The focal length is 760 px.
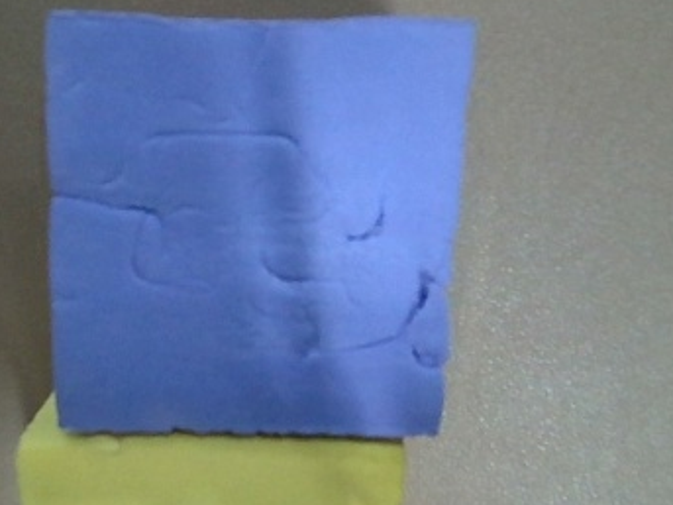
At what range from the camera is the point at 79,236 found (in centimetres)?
10.8

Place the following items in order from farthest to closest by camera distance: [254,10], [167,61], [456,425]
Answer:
[456,425] → [254,10] → [167,61]

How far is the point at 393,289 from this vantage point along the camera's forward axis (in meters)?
0.113

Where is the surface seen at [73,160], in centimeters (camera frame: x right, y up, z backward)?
(-3.8, 1.3, -10.6)

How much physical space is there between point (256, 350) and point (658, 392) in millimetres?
112

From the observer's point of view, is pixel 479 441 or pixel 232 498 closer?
pixel 232 498

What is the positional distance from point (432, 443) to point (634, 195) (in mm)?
72

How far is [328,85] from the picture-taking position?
0.351ft

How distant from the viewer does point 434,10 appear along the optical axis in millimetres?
161

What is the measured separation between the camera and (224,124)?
0.351ft

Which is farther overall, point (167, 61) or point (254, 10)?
point (254, 10)

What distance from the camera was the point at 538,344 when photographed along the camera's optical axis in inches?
7.02

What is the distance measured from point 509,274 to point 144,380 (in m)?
0.092

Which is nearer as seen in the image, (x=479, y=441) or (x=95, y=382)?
(x=95, y=382)

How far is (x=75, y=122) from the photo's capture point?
0.105 metres

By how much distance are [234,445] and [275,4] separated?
0.092m

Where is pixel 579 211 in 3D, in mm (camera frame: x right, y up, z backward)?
(53, 9, -172)

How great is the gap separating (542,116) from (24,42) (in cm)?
11.3

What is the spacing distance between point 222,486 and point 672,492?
12.1 centimetres

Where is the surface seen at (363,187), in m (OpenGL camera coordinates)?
(0.004, 0.009, -0.110)

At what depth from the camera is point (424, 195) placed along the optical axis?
0.363ft

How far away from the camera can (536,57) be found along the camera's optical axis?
164 mm

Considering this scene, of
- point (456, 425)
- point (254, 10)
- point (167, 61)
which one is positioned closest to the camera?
point (167, 61)
